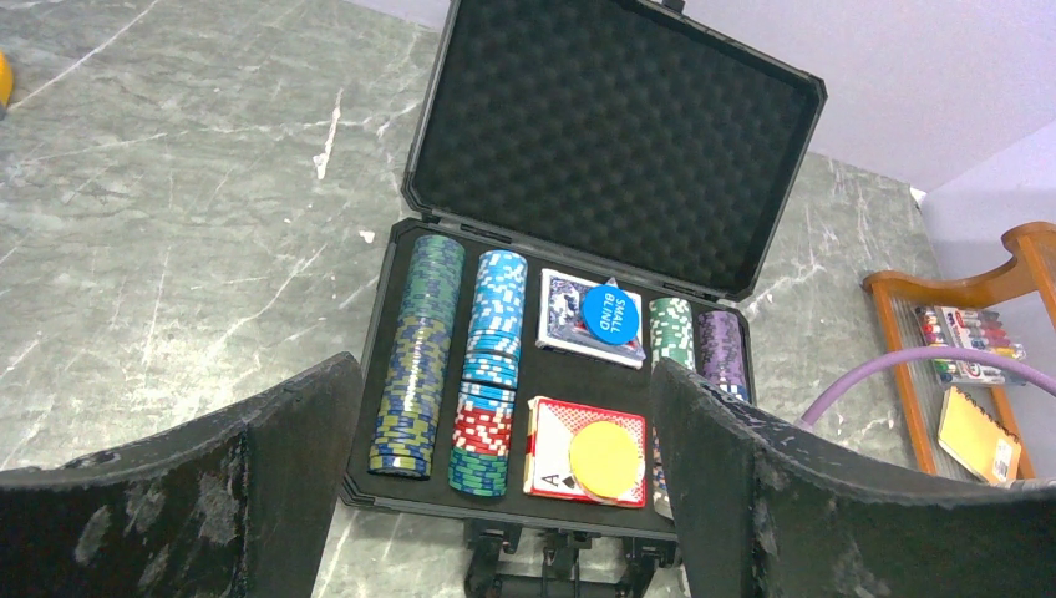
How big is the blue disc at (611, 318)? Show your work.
Physical span ≈ 4.8 cm
Endpoints: (600, 286), (620, 344)
Span in pixels = √((620 - 600)² + (344 - 286)²) = 61 px
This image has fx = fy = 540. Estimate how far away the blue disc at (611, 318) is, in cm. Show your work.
Depth = focal length · physical span / span in pixels = 540 · 4.8 / 61 = 42.5 cm
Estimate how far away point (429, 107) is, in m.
0.399
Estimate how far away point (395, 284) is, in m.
0.388
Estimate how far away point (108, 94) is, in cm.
41.8
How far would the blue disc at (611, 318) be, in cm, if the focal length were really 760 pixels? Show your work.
Depth = focal length · physical span / span in pixels = 760 · 4.8 / 61 = 59.8 cm
